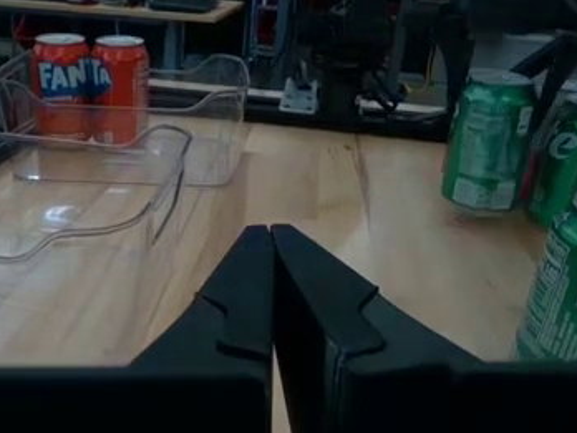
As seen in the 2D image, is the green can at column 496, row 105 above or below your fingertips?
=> Above.
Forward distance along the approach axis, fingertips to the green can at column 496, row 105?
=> 0.358 meters.
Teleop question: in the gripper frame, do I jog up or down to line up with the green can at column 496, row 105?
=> Down.
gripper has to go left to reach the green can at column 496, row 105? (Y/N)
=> N.
